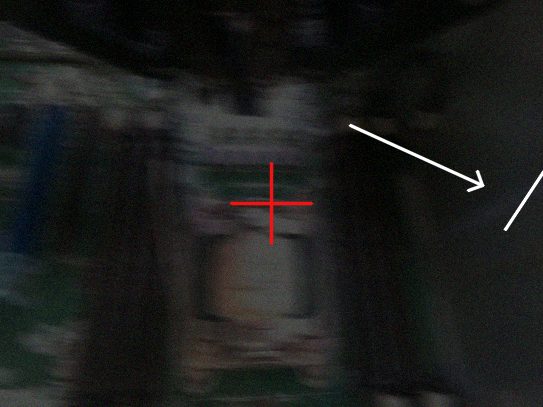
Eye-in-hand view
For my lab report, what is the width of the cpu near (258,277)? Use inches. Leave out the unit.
1.7
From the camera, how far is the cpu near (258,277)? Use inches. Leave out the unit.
6.6
